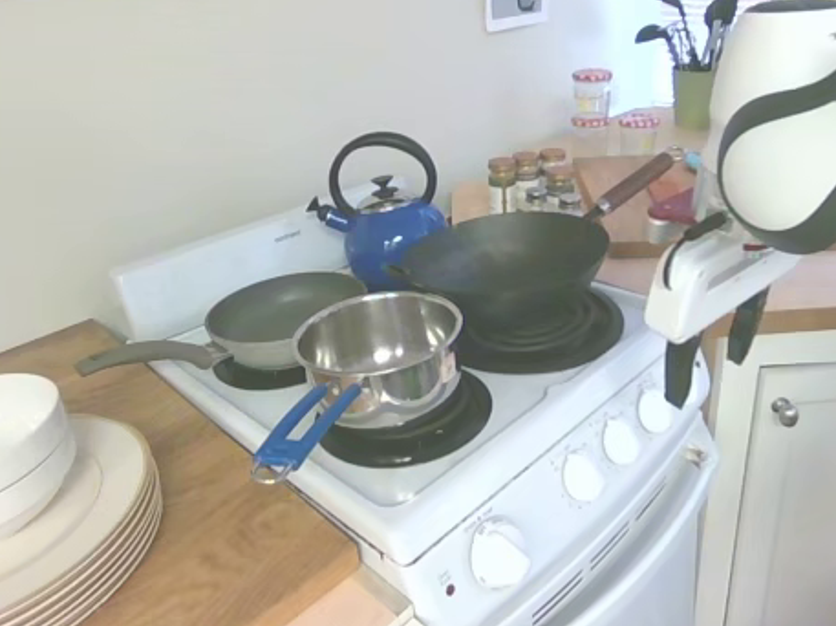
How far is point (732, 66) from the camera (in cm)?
52.8
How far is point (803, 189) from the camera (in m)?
0.412
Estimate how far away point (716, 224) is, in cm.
56.5
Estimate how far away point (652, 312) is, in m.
0.581
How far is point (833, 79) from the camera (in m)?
0.397
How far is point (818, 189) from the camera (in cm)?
40.8
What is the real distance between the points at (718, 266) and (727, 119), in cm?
11.4
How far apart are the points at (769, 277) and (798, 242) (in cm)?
22.0
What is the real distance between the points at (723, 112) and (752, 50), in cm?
5.1
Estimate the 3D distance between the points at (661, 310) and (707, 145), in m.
0.137
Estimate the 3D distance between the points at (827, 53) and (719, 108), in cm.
8.2
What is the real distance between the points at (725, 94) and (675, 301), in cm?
16.1
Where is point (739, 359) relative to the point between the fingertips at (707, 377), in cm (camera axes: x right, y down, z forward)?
3.6, -1.5, 1.2
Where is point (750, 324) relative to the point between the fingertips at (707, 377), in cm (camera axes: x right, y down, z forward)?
3.8, -5.2, -1.0
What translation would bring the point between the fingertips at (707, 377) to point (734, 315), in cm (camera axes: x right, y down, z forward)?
2.7, -5.9, 0.2
